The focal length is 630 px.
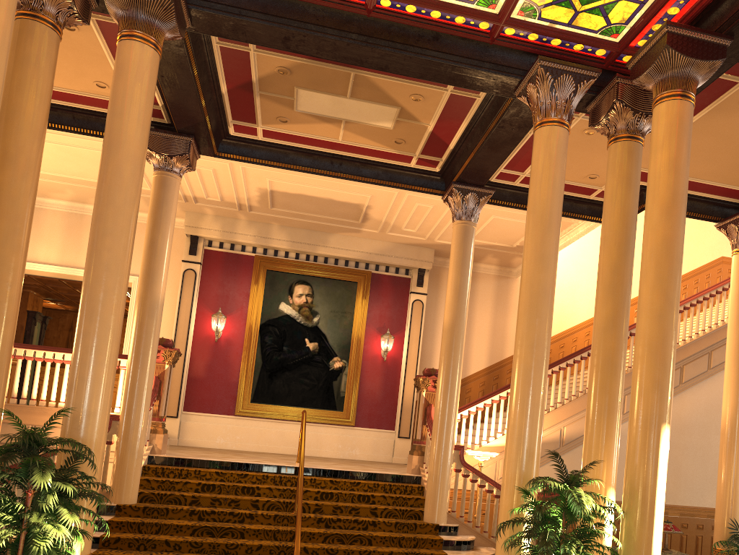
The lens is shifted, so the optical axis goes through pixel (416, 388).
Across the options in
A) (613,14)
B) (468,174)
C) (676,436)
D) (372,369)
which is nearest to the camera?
(613,14)

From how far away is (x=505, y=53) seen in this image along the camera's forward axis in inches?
251

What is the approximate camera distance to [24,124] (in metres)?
5.23

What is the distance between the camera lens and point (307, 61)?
700cm

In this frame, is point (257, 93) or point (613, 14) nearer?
point (613, 14)

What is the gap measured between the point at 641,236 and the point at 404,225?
673 cm

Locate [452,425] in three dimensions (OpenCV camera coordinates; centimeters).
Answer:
(50, 52, 915)

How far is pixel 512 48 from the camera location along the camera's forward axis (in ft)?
20.8

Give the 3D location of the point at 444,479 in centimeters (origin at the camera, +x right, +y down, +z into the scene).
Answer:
(39, 130, 906)

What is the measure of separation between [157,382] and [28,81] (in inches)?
192

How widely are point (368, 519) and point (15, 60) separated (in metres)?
6.42

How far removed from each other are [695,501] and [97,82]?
11462mm

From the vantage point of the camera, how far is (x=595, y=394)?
6254 mm

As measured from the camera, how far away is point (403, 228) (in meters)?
12.7

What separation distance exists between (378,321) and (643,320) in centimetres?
900

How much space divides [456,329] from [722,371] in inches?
225

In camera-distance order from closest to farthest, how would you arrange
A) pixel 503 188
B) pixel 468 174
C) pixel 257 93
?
pixel 257 93
pixel 468 174
pixel 503 188

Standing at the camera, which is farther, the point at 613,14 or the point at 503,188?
the point at 503,188

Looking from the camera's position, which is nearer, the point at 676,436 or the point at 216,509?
the point at 216,509

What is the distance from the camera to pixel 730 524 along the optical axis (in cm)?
873

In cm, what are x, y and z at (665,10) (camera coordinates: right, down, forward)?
(219, -344, 570)

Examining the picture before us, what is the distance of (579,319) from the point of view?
50.1 ft

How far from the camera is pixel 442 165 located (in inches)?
369
